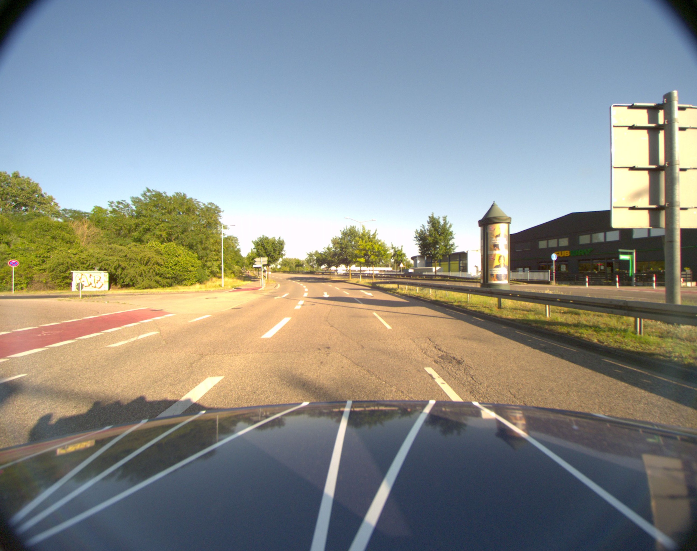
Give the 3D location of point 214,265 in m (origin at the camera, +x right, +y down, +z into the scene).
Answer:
(-21.65, -2.08, 39.16)

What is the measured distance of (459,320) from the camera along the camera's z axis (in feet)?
27.0

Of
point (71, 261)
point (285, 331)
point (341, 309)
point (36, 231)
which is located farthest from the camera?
point (36, 231)

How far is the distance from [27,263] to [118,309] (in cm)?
2433

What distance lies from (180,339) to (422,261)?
2414 inches

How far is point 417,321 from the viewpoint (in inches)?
330

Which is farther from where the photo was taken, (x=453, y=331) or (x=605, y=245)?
(x=605, y=245)

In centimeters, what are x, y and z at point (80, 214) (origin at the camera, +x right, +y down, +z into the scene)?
(-5892, -1392, 5350)

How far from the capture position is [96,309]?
1284 cm

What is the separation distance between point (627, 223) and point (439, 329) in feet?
16.9

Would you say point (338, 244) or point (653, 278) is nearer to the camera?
point (653, 278)

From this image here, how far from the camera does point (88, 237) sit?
129ft

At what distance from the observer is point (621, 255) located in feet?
70.9

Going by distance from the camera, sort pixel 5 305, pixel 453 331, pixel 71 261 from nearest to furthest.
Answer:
pixel 453 331 → pixel 5 305 → pixel 71 261

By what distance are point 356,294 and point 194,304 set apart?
10.9m

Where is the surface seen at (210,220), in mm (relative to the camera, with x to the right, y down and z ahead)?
(-22971, -9492, 40494)

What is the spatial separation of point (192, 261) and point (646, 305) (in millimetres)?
38539

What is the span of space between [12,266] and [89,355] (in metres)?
28.6

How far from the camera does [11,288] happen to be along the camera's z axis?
23889 millimetres

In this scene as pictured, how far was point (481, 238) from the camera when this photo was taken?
48.2ft

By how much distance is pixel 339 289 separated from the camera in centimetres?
2424

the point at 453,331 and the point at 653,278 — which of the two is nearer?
the point at 453,331

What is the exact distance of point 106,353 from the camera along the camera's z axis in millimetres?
5656
